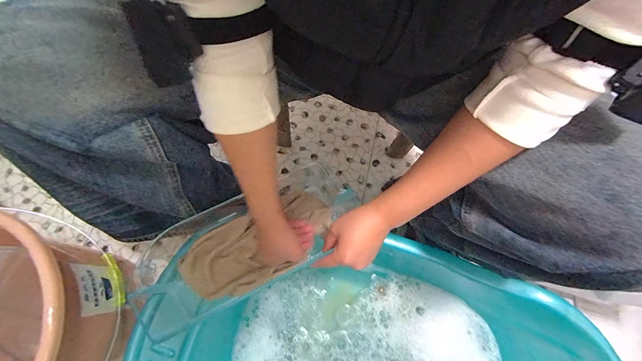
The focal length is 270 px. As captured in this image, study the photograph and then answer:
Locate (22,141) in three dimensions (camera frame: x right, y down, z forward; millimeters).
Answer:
(-282, -37, 258)

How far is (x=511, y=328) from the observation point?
0.511 m

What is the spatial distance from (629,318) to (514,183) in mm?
891

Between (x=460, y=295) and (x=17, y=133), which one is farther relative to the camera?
(x=460, y=295)

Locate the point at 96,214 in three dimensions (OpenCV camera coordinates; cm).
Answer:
(-33.1, 5.0, 40.3)

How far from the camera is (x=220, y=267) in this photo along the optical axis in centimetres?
42.9

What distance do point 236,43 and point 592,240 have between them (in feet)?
1.105

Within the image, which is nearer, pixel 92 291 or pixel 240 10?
pixel 240 10

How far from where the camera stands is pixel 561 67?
20.4 cm

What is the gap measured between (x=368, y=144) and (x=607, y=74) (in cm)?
55.0

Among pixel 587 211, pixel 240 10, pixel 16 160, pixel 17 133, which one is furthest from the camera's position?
pixel 16 160

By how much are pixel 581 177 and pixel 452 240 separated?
0.731 ft

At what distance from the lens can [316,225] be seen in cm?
44.7

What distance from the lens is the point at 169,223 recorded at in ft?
1.507

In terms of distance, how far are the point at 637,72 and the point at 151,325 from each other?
60.0 centimetres

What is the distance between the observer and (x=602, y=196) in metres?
0.217

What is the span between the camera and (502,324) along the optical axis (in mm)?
523

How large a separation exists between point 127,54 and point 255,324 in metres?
0.505

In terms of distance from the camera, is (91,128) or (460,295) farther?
(460,295)

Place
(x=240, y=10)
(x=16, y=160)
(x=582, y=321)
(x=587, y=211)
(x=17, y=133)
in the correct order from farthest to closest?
(x=582, y=321), (x=16, y=160), (x=17, y=133), (x=587, y=211), (x=240, y=10)

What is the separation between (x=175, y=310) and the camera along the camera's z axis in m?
0.423

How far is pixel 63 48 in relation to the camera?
0.814ft

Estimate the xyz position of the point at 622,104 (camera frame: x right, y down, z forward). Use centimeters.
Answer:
(21.9, -5.5, 19.8)
